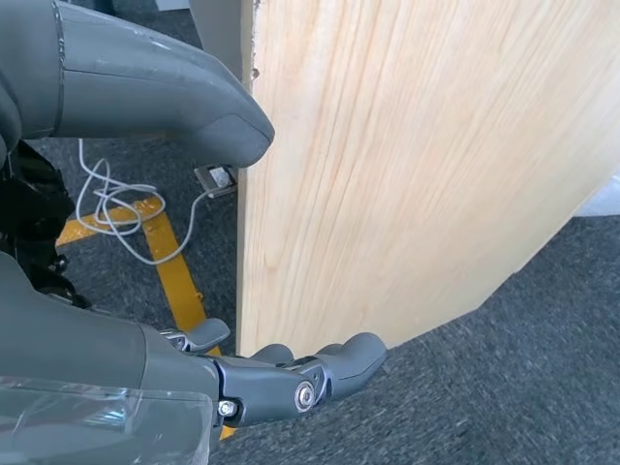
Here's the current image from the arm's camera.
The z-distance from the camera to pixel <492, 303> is 103 centimetres.
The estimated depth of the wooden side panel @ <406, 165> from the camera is 36 centimetres.
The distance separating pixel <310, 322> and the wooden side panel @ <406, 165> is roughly 26 centimetres.
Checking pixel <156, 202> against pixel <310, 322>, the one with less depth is pixel <310, 322>.
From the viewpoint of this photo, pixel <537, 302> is 106 centimetres away.
